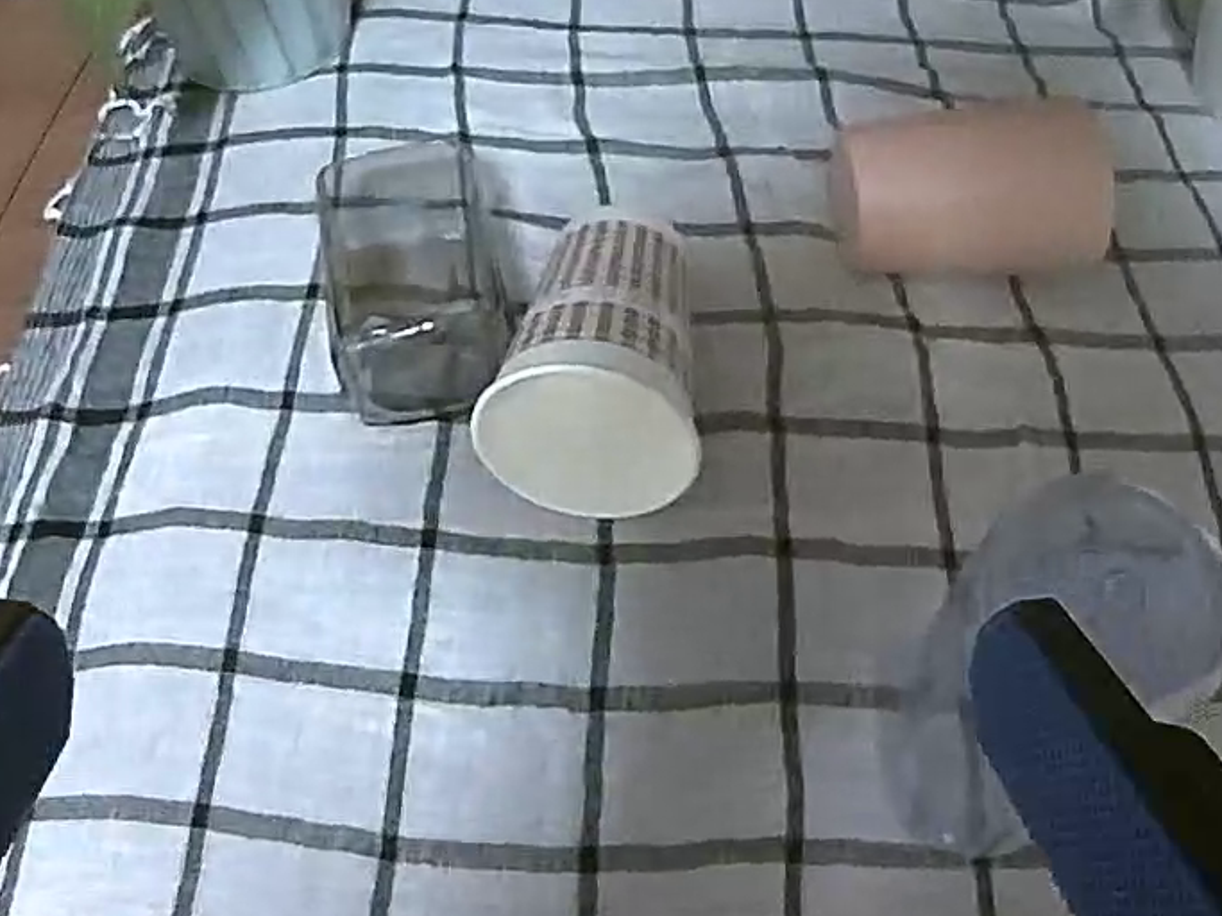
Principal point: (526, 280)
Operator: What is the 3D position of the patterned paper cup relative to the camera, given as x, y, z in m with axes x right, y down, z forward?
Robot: [0.020, 0.034, 0.337]
